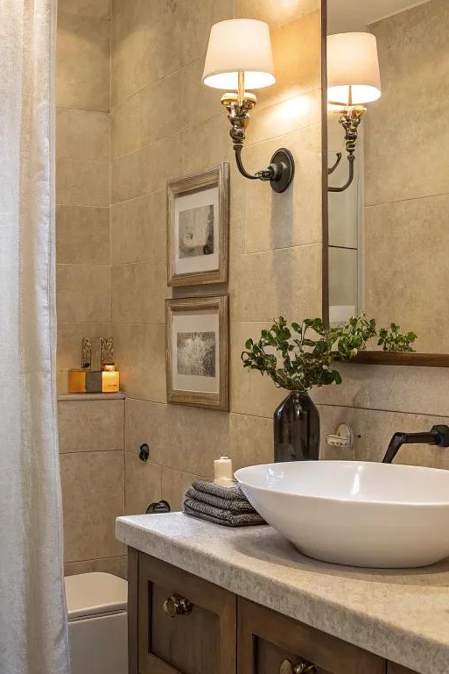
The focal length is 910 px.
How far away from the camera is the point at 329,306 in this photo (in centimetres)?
234

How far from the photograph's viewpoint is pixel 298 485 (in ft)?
6.41

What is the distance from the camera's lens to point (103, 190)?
11.4 ft

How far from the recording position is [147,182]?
3.22 meters

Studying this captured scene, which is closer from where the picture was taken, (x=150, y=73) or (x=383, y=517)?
(x=383, y=517)

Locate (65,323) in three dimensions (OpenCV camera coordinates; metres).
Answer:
(-0.60, -0.05, 3.40)

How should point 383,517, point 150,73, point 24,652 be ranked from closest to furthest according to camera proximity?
point 383,517, point 24,652, point 150,73

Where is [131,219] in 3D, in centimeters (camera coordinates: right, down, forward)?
(-34, -43, 334)

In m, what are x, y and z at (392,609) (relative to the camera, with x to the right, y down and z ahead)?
(0.25, 0.40, 1.35)

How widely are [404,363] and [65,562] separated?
1.64 m

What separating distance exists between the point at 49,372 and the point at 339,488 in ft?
2.52

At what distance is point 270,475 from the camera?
6.34ft

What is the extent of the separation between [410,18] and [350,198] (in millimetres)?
428

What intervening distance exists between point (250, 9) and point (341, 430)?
126cm

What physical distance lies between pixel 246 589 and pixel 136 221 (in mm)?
1941

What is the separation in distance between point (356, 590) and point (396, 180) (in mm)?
1034

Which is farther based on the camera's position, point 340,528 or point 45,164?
point 45,164

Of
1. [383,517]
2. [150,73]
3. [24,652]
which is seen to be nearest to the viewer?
[383,517]

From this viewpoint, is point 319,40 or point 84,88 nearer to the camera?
point 319,40

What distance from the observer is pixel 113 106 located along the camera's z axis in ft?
11.3

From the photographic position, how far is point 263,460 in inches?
104

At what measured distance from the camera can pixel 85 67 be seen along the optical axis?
135 inches

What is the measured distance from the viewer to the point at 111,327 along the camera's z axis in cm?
348
